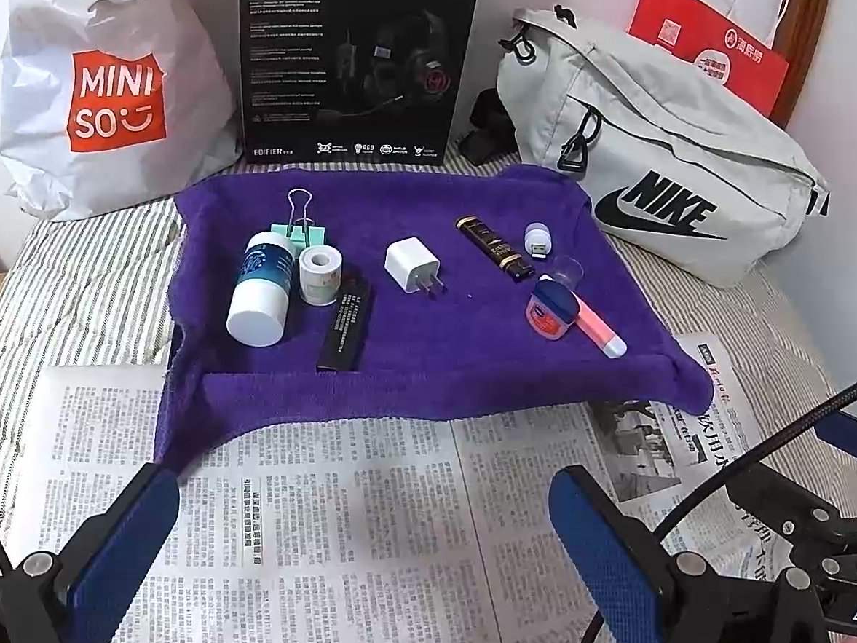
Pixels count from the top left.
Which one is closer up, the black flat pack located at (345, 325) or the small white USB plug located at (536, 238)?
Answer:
black flat pack
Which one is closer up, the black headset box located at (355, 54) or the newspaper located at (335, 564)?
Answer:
newspaper
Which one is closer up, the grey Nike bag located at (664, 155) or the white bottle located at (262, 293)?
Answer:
white bottle
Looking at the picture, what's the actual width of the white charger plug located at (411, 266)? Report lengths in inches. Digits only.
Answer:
1.3
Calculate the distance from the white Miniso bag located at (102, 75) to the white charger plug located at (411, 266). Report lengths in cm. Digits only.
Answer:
28.4
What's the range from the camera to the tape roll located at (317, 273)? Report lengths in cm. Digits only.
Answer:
28.6
